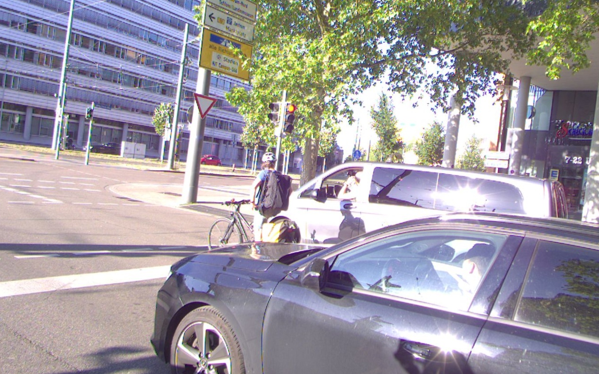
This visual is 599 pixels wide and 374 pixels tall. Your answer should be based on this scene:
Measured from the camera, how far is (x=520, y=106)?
33523 millimetres

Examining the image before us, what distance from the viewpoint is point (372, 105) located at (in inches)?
1521

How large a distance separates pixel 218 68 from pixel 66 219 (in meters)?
7.16

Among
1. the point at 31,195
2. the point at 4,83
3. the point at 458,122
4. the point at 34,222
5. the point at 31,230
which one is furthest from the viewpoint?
the point at 4,83

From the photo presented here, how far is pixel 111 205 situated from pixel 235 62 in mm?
5860

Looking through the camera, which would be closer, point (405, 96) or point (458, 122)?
point (405, 96)

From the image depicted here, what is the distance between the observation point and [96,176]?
22081 millimetres

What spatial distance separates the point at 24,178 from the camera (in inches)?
677

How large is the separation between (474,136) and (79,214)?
48798 mm

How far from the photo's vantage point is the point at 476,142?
170 feet

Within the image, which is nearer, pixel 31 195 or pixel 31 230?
pixel 31 230

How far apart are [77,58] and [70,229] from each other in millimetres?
59043

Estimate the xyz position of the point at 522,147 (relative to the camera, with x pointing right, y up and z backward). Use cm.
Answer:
(1684, 285, -3358)

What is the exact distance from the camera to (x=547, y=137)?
120 feet

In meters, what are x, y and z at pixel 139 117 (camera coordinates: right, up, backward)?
(-22.26, 9.47, -67.68)

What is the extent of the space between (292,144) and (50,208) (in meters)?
7.55

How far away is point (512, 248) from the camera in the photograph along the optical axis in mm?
1983

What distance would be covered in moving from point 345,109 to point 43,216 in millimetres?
8893

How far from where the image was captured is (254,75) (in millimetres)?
16235

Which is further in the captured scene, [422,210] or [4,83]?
[4,83]

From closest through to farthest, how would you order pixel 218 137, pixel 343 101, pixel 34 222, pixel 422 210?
pixel 422 210
pixel 34 222
pixel 343 101
pixel 218 137

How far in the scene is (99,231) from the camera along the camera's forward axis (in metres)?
8.90

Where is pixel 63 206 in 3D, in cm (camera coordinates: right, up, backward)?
(-547, -43, -1140)
